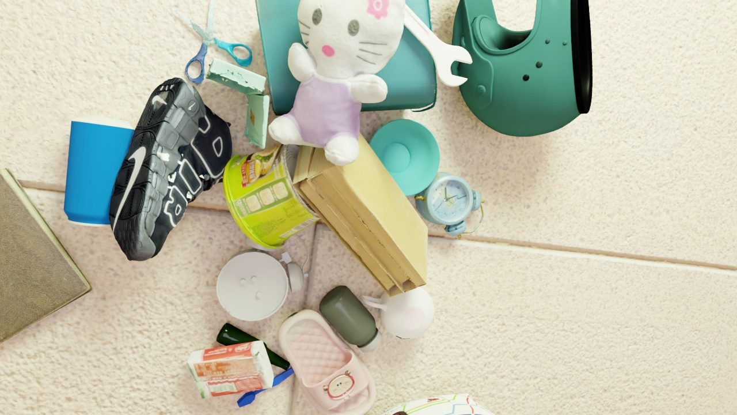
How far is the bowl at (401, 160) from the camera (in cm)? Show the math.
Edges: (385, 123), (429, 185)
Physical size parallel to the image plane ≈ 12.2 cm
Apparent size = √((429 - 385)² + (185 - 123)²) = 76 px
Focal length ≈ 530 px
Distance = focal length × physical size / apparent size = 530 × 12.2 / 76 = 85.1 cm
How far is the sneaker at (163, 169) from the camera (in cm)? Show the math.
Edges: (198, 92), (127, 259)
Physical size parallel to the image plane ≈ 25.4 cm
Apparent size = √((198 - 127)² + (259 - 92)²) = 181 px
Distance = focal length × physical size / apparent size = 530 × 25.4 / 181 = 74.4 cm
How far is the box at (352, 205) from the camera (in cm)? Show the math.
Edges: (307, 146), (410, 290)
Physical size parallel to the image plane ≈ 25.7 cm
Apparent size = √((410 - 307)² + (290 - 146)²) = 177 px
Distance = focal length × physical size / apparent size = 530 × 25.7 / 177 = 77.0 cm
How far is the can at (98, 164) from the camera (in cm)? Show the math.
Edges: (103, 118), (92, 225)
Physical size parallel to the image plane ≈ 15.0 cm
Apparent size = √((103 - 92)² + (225 - 118)²) = 108 px
Distance = focal length × physical size / apparent size = 530 × 15.0 / 108 = 73.6 cm
